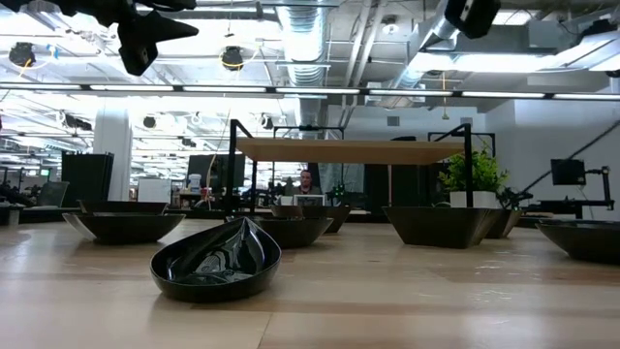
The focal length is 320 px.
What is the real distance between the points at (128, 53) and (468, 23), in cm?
40.7
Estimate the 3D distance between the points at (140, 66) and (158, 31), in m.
0.08
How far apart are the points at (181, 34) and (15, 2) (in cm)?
18.7
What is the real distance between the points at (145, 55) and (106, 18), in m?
0.07
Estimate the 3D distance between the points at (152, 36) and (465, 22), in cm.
36.1
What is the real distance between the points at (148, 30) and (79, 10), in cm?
7.3
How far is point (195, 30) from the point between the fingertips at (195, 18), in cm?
1.5
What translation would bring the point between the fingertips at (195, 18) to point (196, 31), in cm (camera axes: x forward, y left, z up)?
1.1, 0.3, -1.0
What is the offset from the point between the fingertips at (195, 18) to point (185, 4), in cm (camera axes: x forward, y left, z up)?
-2.1, 0.3, 0.5
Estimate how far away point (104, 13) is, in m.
0.35
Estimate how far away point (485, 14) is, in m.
0.34
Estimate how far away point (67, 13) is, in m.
0.35
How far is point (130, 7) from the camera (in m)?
0.36
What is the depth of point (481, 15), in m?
0.34
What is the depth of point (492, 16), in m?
0.34
